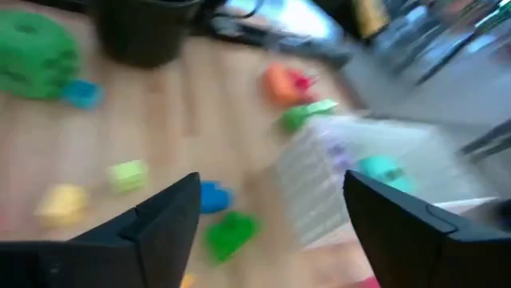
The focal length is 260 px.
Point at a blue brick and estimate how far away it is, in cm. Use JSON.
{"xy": [82, 93], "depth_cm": 35.0}
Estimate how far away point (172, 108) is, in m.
0.425
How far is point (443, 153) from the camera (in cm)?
44.7
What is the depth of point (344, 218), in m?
0.279
